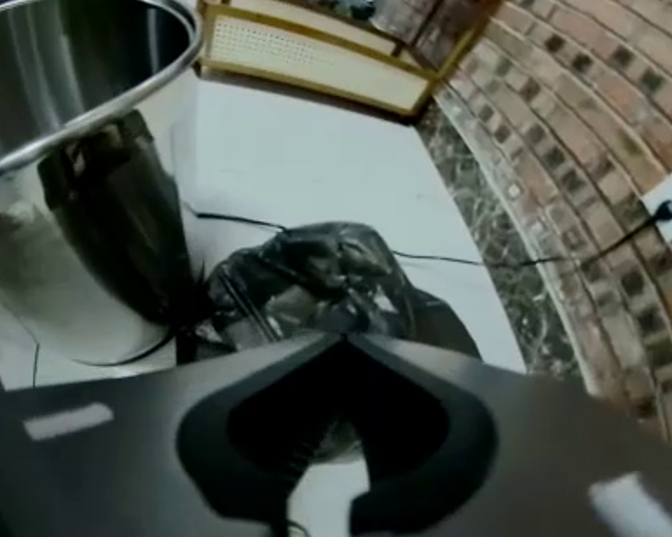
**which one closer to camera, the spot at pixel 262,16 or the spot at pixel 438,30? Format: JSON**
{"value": "spot at pixel 262,16"}

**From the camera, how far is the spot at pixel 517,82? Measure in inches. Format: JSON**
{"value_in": 17.4}

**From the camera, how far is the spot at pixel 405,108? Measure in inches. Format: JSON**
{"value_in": 26.5}

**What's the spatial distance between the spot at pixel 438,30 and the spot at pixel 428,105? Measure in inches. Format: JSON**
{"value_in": 11.2}

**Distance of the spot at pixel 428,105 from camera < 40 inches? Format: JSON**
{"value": true}

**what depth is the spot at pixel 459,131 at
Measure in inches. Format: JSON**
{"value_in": 24.1}

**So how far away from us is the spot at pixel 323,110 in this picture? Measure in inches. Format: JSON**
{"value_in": 24.2}

